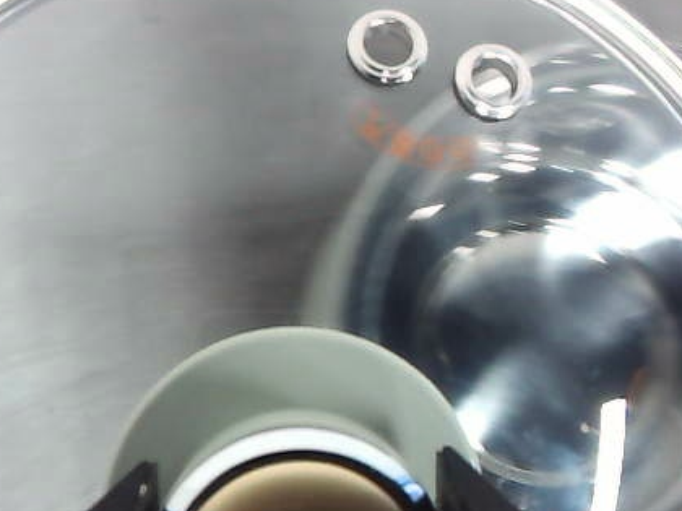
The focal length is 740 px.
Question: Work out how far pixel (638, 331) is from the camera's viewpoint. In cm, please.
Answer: Close to 37.1 centimetres.

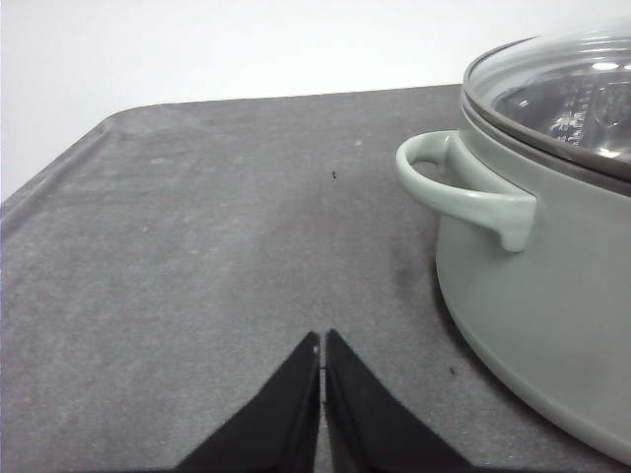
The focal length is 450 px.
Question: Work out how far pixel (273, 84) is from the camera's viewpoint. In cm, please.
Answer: Close to 71.1 centimetres.

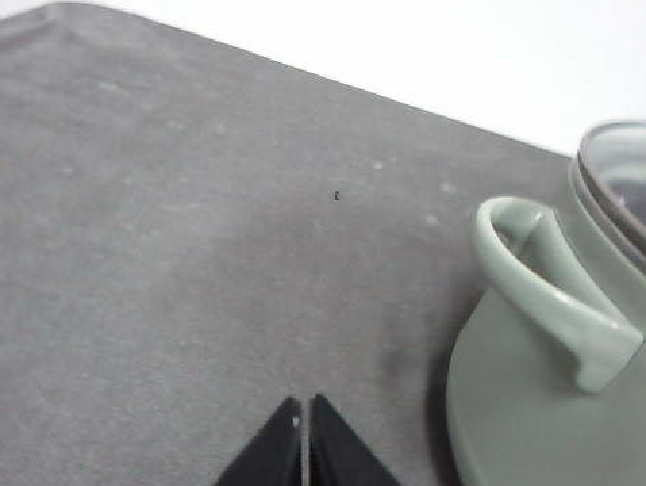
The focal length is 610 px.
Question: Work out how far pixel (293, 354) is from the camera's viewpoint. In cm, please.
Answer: Close to 31.6 centimetres.

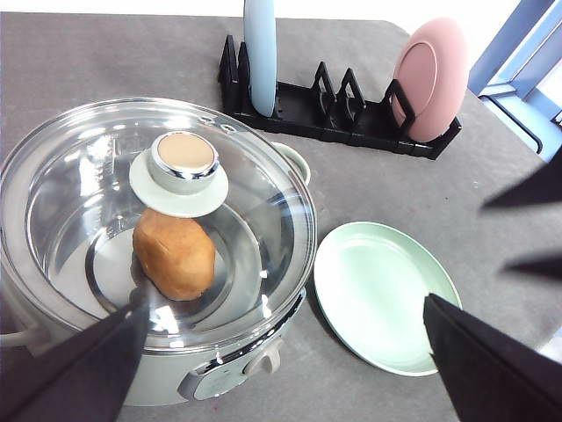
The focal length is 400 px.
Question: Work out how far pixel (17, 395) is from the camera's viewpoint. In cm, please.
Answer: Close to 7.3 centimetres.

